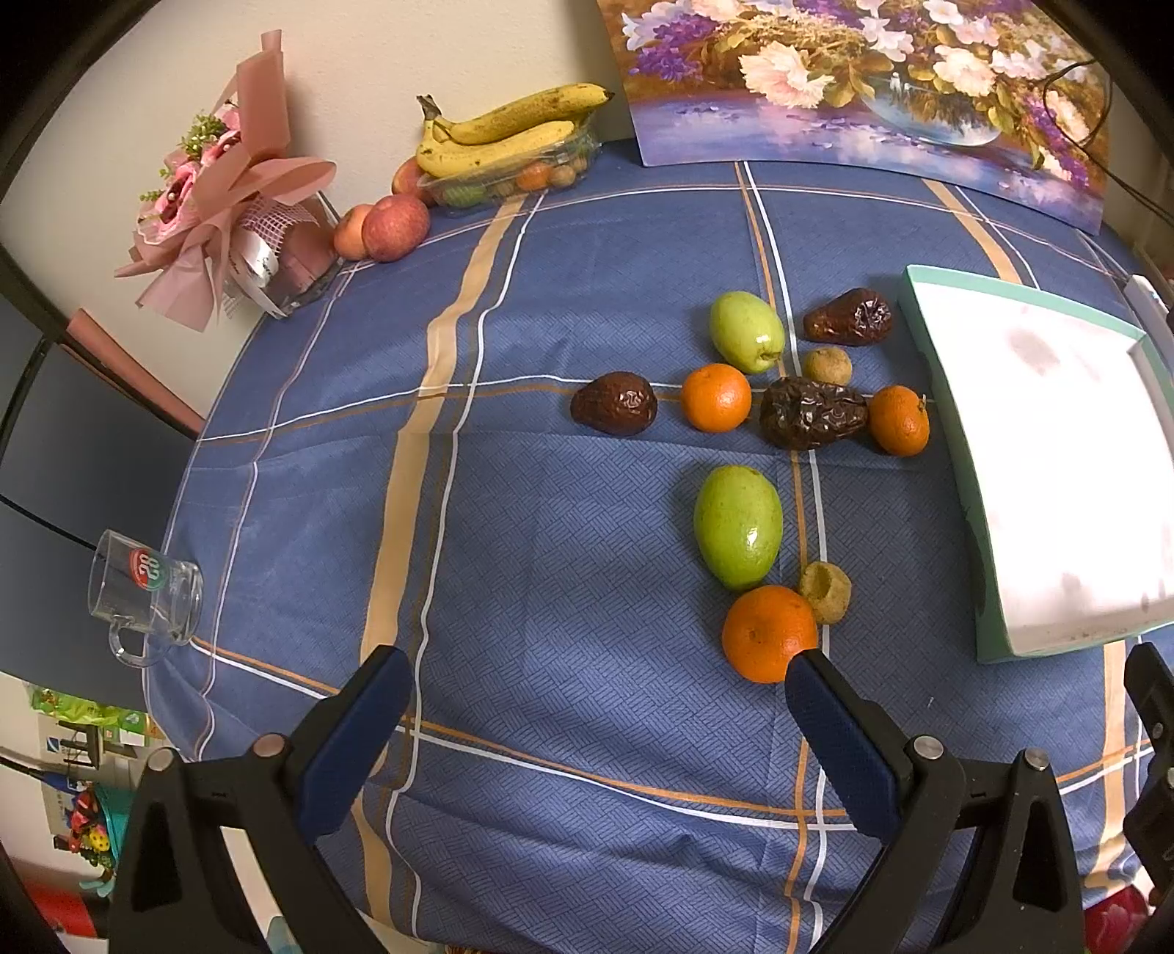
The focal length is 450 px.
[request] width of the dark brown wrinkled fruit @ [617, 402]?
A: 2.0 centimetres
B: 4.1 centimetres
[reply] B
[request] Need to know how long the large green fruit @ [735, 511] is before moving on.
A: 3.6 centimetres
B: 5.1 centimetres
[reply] B
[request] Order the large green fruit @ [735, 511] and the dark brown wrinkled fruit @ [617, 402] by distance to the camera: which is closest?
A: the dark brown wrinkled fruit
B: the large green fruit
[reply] B
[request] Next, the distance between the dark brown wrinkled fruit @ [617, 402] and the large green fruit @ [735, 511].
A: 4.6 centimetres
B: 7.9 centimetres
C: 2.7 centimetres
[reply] B
